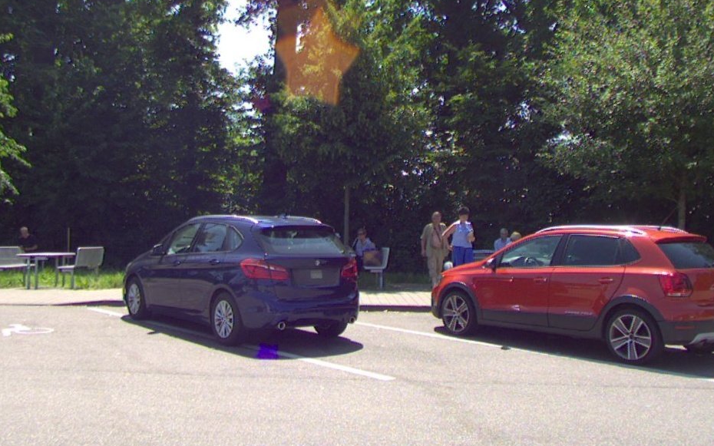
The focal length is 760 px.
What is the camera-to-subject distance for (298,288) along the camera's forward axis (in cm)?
898

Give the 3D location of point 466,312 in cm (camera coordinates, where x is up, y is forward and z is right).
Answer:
(-116, 1056, 144)

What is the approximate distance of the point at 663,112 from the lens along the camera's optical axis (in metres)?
17.1

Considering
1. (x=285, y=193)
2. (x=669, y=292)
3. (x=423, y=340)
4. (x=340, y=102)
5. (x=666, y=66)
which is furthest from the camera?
(x=285, y=193)

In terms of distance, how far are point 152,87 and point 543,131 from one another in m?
14.4

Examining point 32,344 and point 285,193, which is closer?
point 32,344

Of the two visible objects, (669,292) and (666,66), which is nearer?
(669,292)

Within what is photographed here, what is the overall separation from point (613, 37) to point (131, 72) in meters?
19.1

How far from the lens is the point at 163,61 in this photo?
26680 mm

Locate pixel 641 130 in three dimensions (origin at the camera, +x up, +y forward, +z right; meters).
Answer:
(2.06, 18.62, 6.48)

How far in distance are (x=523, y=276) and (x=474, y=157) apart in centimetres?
1537

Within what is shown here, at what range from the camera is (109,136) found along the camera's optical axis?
26.5 metres

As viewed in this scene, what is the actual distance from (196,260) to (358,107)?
9.10m

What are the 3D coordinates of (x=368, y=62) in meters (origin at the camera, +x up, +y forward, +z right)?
(3.68, 18.31, 0.22)

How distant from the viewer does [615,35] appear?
21454 millimetres

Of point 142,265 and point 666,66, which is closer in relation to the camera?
point 142,265

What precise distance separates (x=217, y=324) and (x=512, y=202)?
1769cm

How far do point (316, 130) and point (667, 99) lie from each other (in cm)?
756

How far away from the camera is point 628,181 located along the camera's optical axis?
62.8 feet

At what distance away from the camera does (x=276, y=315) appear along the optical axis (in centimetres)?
876

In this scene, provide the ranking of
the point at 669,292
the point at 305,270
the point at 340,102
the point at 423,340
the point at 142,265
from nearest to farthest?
1. the point at 669,292
2. the point at 305,270
3. the point at 423,340
4. the point at 142,265
5. the point at 340,102

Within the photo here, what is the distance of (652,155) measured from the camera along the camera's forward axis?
18336mm

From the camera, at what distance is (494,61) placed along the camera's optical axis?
2549cm
